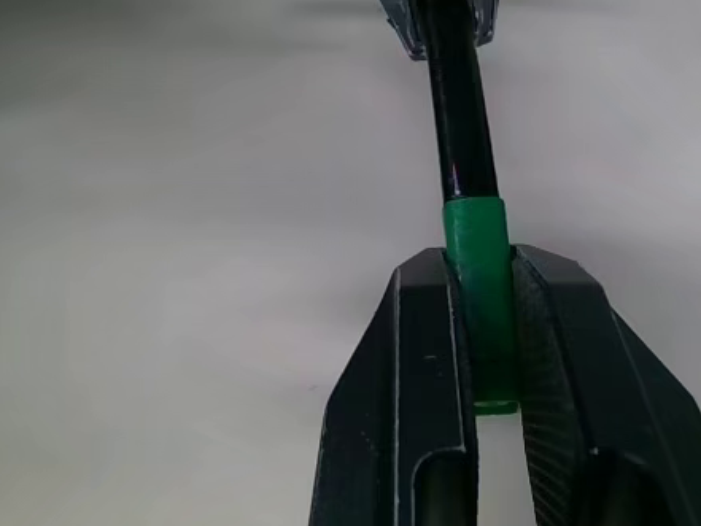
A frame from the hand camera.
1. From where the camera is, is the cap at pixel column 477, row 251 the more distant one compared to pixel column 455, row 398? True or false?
True.
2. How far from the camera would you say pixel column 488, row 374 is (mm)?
87 millimetres.
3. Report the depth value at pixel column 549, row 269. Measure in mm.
81 millimetres.
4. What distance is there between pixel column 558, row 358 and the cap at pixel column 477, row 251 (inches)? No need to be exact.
1 inch.
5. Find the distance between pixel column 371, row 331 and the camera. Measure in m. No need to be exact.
0.08 metres.
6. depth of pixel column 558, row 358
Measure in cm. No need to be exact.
7 centimetres.
